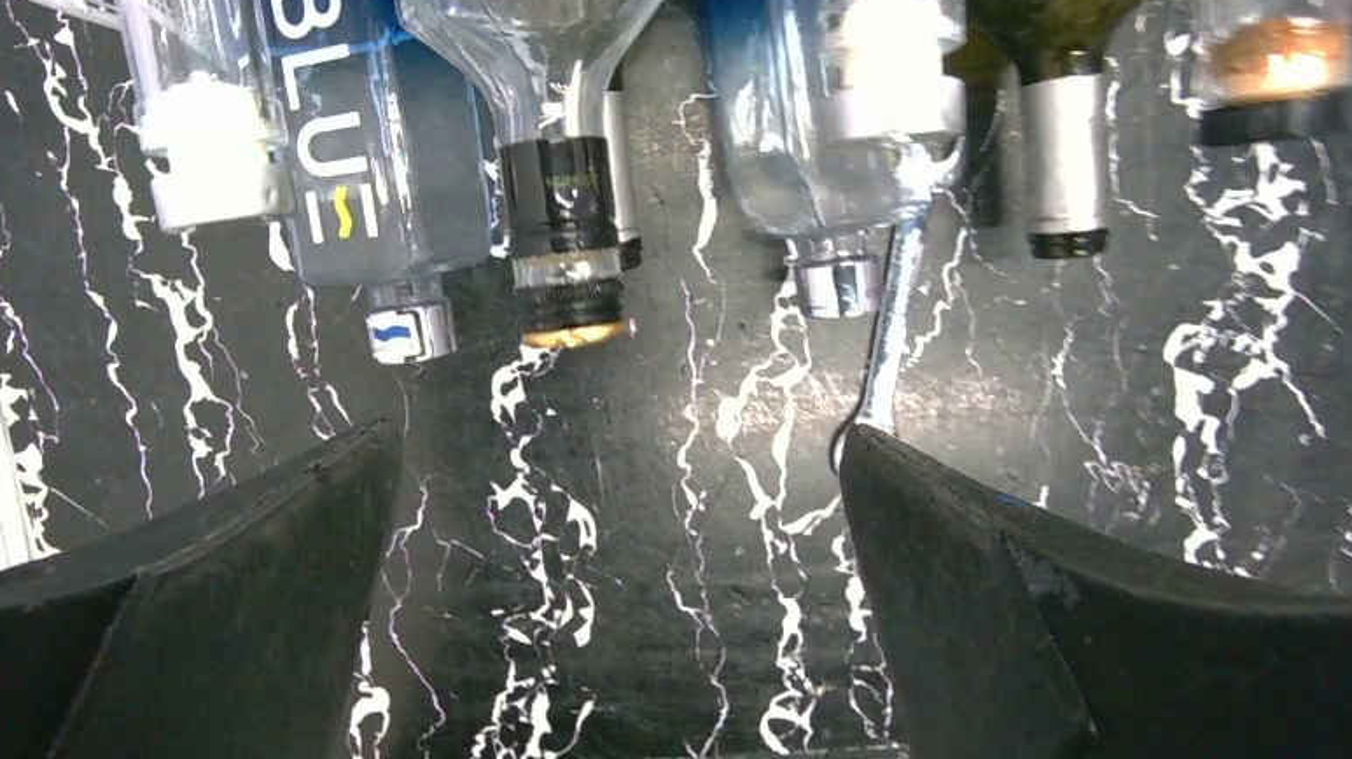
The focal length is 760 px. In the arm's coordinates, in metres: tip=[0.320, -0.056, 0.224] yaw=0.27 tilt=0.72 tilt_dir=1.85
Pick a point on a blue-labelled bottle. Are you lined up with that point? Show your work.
Blue-labelled bottle: at (831, 7)
Going straight down, the gripper lands at: (627, 316)
Offset right in the picture ≈ 0.051 m
Offset up in the picture ≈ 0.094 m
Picture right, in the arm's axes = (cos(yaw), sin(yaw)) = (cos(0.27), sin(0.27)) = (0.964, 0.267)
Picture up, in the arm's axes = (-sin(yaw), cos(yaw)) = (-0.267, 0.964)
Move = offset right × picture right + offset up × picture up = 0.051 × (0.964, 0.267) + 0.094 × (-0.267, 0.964) = (0.024, 0.104) m
Goal = tip + move = (0.320, -0.056) + (0.024, 0.104) = (0.344, 0.048) m
Distance to move = √(0.024² + 0.104²) = 0.107 m
Lined up (within 0.02 m)? 0.107 ≥ 0.02, so no
